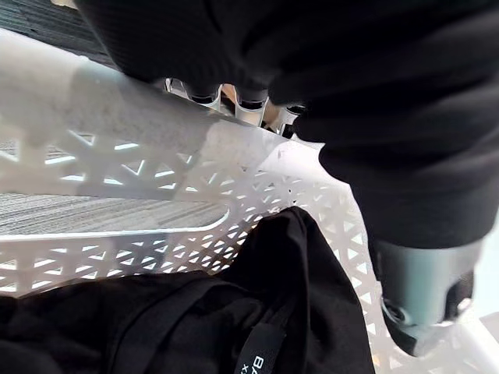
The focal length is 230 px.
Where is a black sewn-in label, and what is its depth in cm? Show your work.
Location: (262, 346)
Opposite edges: (244, 346), (276, 357)
Size in pixels = √((276 − 244)² + (357 − 346)²) = 34 px
Physical size ≈ 2.0 cm
Distance from the camera = focal length × physical size ÷ size in pixels = 230 × 2.0 ÷ 34 = 13.5 cm
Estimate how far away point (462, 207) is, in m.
0.062
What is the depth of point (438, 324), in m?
0.093
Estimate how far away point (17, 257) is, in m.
0.114
